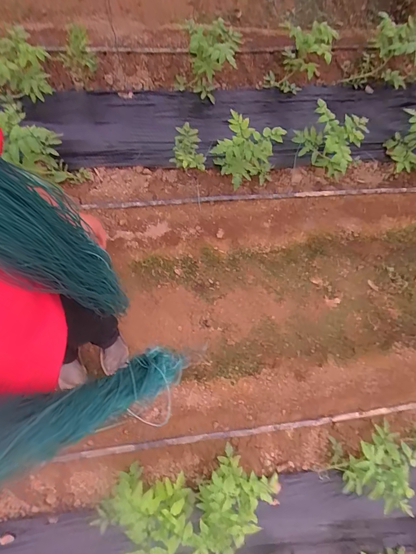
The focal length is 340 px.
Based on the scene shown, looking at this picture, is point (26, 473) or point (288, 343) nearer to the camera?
point (26, 473)

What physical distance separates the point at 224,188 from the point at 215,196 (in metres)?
0.08

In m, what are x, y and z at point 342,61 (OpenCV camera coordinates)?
(0.703, -1.127, 1.788)

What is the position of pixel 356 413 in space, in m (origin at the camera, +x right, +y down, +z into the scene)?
(0.547, 0.501, 1.259)

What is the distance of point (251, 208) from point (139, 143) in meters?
0.59

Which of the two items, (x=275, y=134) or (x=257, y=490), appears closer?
(x=257, y=490)

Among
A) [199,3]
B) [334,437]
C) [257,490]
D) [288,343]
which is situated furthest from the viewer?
[199,3]

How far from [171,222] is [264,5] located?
1230 mm

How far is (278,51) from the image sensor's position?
1615 mm

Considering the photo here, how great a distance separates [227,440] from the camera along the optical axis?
120.3cm

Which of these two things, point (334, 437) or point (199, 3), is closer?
point (334, 437)

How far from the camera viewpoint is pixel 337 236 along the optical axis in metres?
1.50

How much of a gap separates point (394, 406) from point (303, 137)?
3.687 ft

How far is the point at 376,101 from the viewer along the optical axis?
5.946ft

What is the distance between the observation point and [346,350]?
1.42m

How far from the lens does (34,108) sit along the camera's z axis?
1477mm

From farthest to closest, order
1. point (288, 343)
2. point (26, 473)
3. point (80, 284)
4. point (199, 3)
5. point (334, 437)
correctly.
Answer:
point (199, 3)
point (288, 343)
point (334, 437)
point (26, 473)
point (80, 284)

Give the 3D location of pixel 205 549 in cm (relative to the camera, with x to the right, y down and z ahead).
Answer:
(-0.7, 76.4, 95.7)

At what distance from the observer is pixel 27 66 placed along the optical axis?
1287 millimetres

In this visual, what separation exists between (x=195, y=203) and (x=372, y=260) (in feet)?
2.92

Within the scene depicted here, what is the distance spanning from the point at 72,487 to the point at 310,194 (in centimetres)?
142.4

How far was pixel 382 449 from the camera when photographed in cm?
115.0

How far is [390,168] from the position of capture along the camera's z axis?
5.294ft
